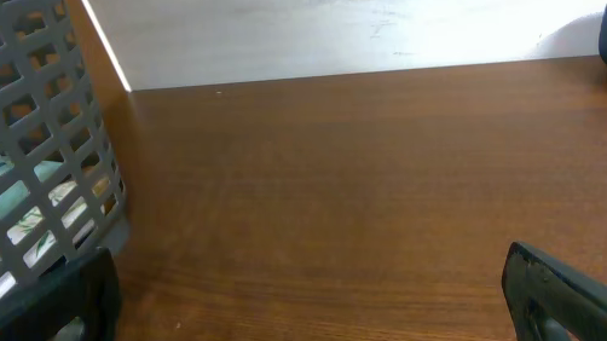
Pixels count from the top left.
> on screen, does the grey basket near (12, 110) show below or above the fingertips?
Above
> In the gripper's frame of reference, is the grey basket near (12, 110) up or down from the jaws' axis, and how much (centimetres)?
Down by 3.1 centimetres
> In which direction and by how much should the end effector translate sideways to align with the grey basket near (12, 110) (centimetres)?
Left by 20.0 centimetres
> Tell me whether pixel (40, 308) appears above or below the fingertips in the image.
Below
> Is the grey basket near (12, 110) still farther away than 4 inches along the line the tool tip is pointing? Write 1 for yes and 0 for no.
1
